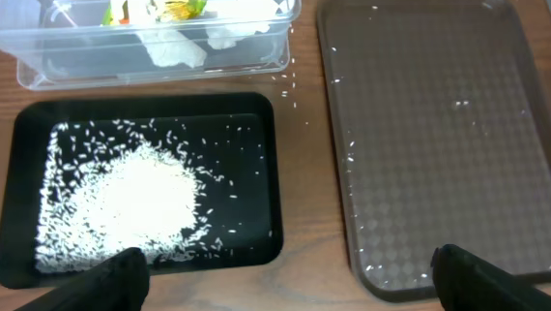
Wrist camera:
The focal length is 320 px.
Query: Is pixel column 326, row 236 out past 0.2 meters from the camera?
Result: Yep
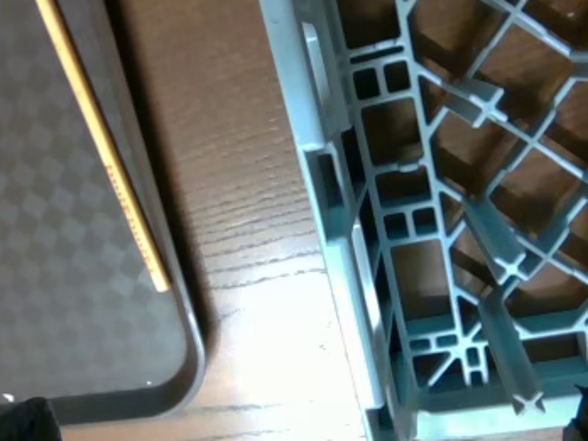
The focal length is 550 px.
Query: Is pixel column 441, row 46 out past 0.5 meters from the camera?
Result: Nope
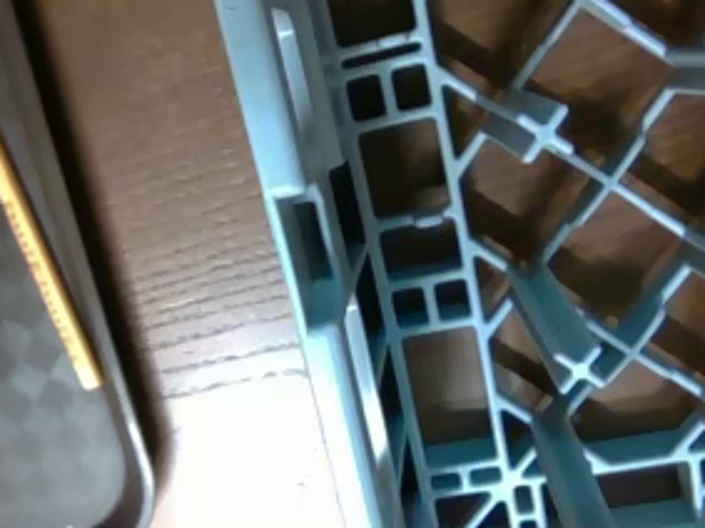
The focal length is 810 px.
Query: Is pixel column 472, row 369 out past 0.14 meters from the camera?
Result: Yep
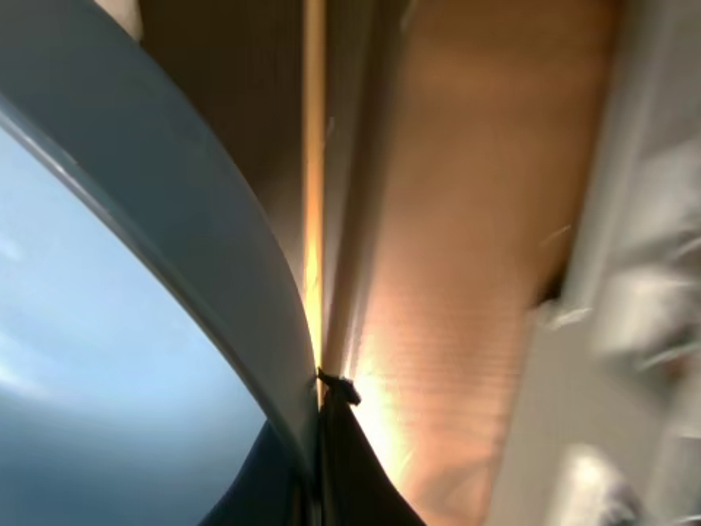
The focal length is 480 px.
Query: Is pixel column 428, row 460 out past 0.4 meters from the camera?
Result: Nope
